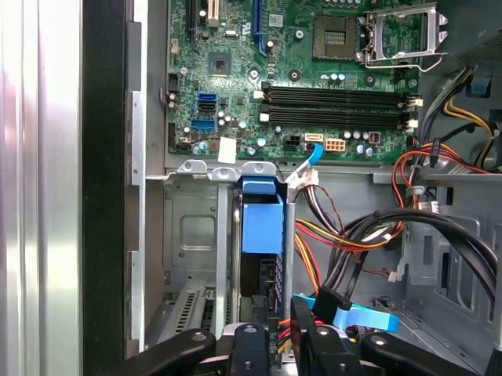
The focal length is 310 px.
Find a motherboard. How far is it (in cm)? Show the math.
Location: (269, 74)
Edges: (168, 75), (418, 81)
Apparent size = sqrt((418 - 168)^2 + (81 - 75)^2) = 250 px
Actual size ≈ 24.7 cm
Distance from the camera = focal length * actual size / apparent size = 310 * 24.7 / 250 = 30.6 cm
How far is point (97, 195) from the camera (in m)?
0.144
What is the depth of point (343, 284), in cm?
32.6
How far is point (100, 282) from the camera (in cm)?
14.6
